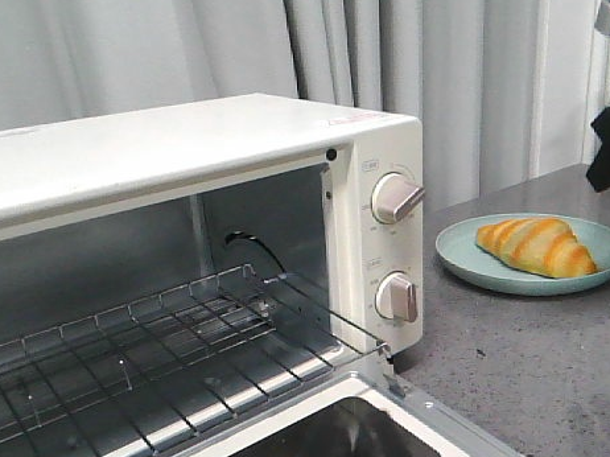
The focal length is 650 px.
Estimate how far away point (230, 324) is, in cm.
51.7
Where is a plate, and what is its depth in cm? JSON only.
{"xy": [473, 264], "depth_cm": 69.2}
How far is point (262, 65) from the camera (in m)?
0.683
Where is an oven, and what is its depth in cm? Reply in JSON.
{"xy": [164, 284], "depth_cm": 53.7}
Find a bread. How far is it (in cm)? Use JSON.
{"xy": [543, 246], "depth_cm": 65.8}
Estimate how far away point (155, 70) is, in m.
0.602
